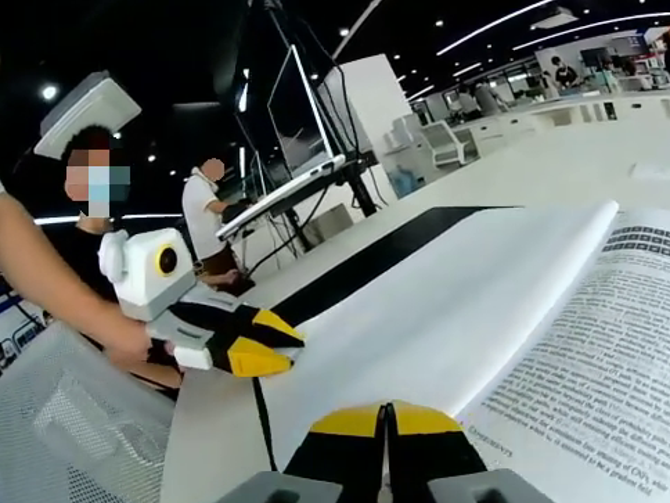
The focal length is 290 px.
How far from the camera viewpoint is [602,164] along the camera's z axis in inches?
10.64

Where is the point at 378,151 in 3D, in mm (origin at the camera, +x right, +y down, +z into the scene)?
(630, -1543, 4291)

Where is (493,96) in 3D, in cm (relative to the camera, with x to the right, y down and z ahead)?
(242.2, -260.4, 375.1)

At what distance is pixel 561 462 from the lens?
0.051 meters

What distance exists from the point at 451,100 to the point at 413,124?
1.973 m

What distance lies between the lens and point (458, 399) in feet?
0.337

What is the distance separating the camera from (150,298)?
0.682 feet

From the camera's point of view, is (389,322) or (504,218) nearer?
(389,322)

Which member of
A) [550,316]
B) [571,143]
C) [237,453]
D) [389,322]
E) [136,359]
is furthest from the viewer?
[571,143]

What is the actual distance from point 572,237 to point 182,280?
326 mm

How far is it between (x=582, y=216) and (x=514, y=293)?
11.4 cm

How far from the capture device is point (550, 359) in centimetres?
9.0

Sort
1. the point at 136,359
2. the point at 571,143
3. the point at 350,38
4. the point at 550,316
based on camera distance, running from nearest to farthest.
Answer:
1. the point at 550,316
2. the point at 136,359
3. the point at 571,143
4. the point at 350,38

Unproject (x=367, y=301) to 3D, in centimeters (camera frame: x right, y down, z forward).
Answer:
(2.8, 4.3, 25.2)

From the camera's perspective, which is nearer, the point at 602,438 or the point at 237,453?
the point at 602,438

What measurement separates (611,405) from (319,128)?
1.740ft

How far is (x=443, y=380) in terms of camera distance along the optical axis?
11.8 cm

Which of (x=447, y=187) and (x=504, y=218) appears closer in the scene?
(x=504, y=218)

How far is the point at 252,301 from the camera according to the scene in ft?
1.479

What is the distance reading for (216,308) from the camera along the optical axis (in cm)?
25.0

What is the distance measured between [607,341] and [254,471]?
7.54 inches

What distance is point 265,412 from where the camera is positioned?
0.586 ft

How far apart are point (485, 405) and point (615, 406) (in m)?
0.053
